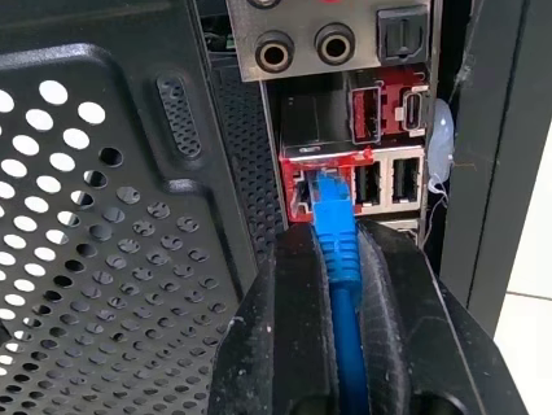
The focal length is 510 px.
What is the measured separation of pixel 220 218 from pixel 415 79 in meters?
0.055

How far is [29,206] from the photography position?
11.6 cm

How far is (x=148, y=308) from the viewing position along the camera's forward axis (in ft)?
0.468

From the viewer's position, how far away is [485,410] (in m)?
0.057

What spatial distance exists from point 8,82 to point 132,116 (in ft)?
0.076

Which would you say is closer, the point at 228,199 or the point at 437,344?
the point at 437,344

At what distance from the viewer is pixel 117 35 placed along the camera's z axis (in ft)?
0.296

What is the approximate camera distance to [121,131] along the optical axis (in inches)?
4.08

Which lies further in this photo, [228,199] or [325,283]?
[228,199]

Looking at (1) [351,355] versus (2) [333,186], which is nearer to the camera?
(1) [351,355]

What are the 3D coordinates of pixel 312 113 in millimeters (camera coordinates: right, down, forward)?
(8, -21, 114)

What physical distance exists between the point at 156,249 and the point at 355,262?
5.9cm

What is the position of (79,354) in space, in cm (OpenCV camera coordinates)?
(-5.9, 4.4, 15.5)

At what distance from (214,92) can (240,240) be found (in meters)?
0.042

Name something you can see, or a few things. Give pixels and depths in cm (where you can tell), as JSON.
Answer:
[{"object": "small red-rimmed port", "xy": [306, 189], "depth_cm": 11.7}, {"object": "thin bright blue ethernet cable", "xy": [340, 256]}]

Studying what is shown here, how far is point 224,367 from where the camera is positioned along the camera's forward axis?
0.065 meters

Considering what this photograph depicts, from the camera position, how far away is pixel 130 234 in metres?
0.123

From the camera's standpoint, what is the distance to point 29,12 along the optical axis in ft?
0.283
